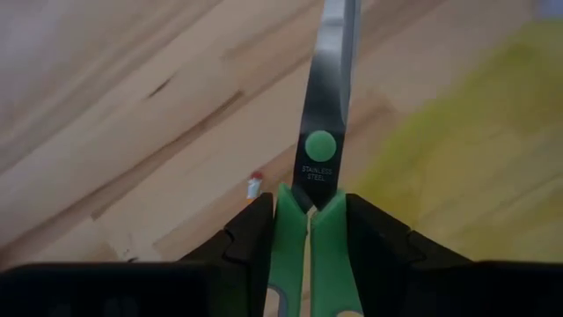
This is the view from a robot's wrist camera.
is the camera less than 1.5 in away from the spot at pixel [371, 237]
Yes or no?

no

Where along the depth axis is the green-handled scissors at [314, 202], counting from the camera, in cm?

9.8 cm

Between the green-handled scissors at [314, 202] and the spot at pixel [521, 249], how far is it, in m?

0.183 m

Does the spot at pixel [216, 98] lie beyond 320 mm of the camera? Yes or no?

no

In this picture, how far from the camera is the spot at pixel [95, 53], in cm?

21.3 cm

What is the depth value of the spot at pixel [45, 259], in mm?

226 mm

